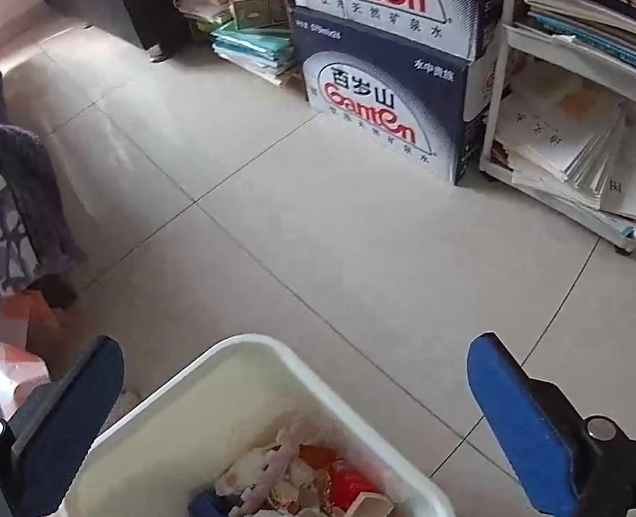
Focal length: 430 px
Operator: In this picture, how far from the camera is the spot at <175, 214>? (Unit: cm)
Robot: 75.6 centimeters.
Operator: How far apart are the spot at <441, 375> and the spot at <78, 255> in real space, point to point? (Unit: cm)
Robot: 52.3 centimeters or so.
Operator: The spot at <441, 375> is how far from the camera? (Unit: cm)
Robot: I'd say 54.0 centimeters.
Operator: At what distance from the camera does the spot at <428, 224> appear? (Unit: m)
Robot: Approximately 0.674 meters.
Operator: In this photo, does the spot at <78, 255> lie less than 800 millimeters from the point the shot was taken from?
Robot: Yes.
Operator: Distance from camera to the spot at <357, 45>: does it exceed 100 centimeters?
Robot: No.
